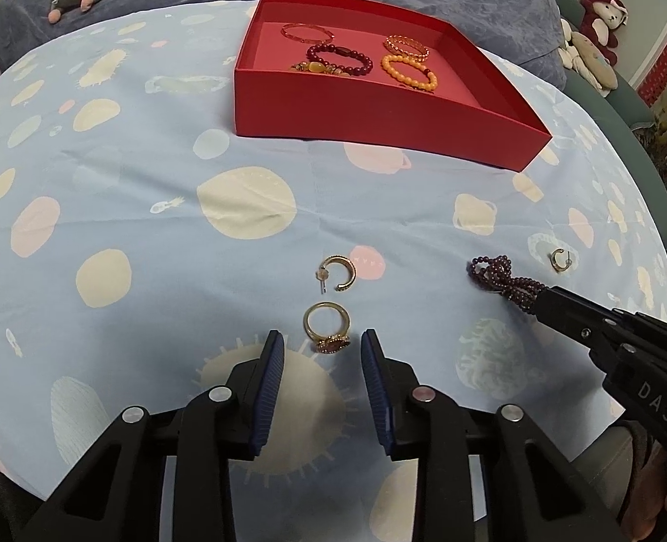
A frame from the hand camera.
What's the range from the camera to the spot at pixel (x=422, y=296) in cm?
15.0 cm, roughly.

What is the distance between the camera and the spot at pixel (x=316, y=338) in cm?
13.0 cm.

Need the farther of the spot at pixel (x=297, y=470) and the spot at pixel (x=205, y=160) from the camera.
Probably the spot at pixel (x=205, y=160).

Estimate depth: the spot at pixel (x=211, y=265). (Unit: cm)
Close to 13.4 cm.

